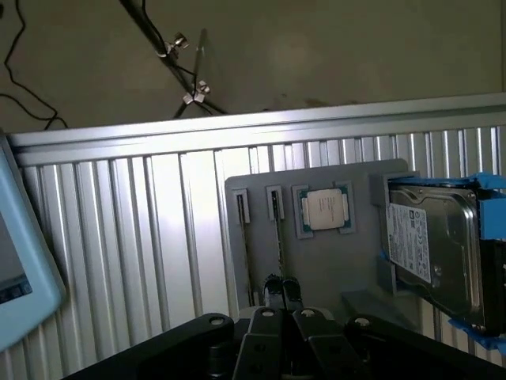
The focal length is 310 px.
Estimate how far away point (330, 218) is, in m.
0.334
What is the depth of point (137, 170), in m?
0.349
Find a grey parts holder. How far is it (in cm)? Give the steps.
Pixel: (333, 263)
Edges: (230, 251), (380, 236)
Apparent span = √((380 - 230)² + (251 - 236)²) = 151 px
True span ≈ 16.9 cm
Depth = focal length × true span / apparent span = 310 × 16.9 / 151 = 34.7 cm
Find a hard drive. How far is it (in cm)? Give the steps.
Pixel: (451, 267)
Edges: (445, 185), (445, 313)
Apparent span = 313 - 185 = 128 px
True span ≈ 10.0 cm
Depth = focal length × true span / apparent span = 310 × 10.0 / 128 = 24.2 cm
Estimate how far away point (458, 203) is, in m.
0.212
